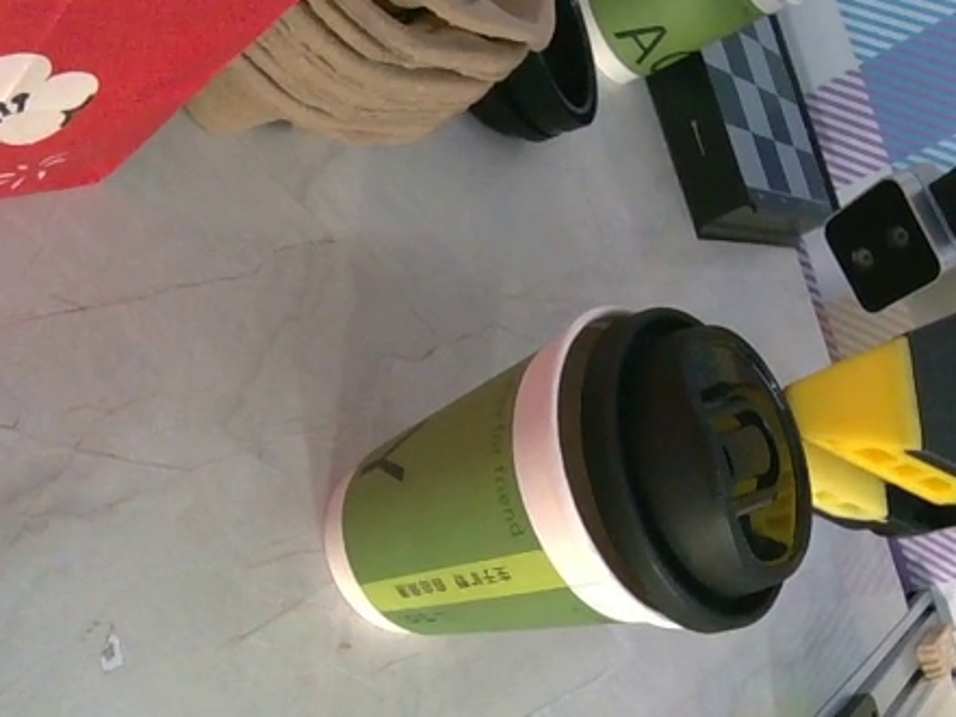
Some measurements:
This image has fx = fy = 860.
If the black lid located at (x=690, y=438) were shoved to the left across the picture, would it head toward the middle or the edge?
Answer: the middle
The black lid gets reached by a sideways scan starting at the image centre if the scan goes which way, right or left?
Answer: right
